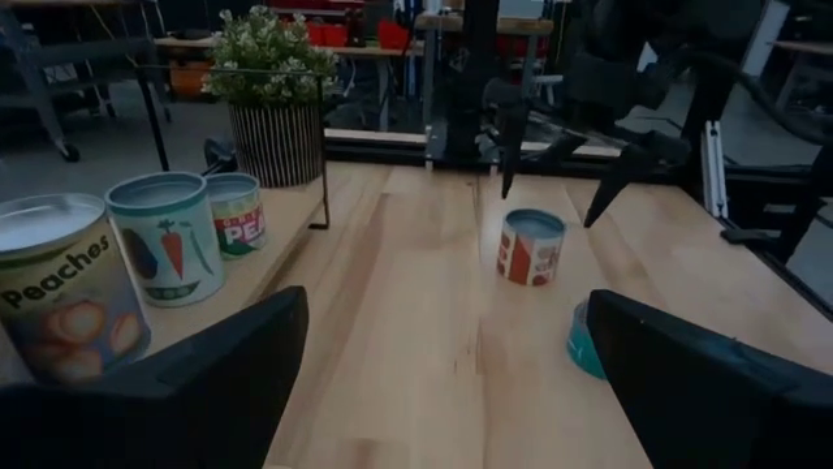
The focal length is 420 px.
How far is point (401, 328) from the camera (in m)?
0.373
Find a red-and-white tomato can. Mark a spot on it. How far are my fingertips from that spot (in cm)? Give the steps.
Where the fingertips would meet: pixel (458, 312), depth ≈ 11.0 cm
Red-and-white tomato can: pixel (534, 233), depth ≈ 42.9 cm
Forward = object depth - fingertip depth = 42.9 - 11.0 = 31.9 cm
Right of the fingertips ≈ 10.7 cm
Down from the fingertips ≈ -2.4 cm
Distance = √(forward² + right² + down²) = √(31.9² + 10.7² + (-2.4)²) = 33.7 cm
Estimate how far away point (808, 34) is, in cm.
405.6
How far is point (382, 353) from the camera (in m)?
0.345
